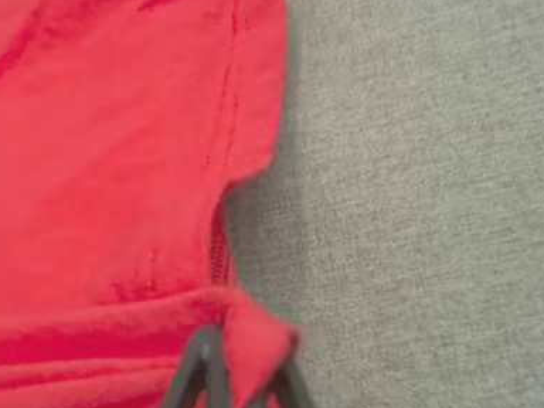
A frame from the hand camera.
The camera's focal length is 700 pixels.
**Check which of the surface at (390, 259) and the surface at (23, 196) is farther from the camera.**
The surface at (23, 196), it's more distant.

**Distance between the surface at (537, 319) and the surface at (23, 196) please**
138 mm or so.

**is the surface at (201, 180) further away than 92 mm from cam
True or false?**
True

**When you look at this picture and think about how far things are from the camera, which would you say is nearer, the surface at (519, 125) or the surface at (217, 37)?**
The closer one is the surface at (519, 125).

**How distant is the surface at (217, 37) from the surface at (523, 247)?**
111 mm

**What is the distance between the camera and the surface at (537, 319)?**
148 mm or so.

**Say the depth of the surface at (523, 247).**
That's 158 mm.

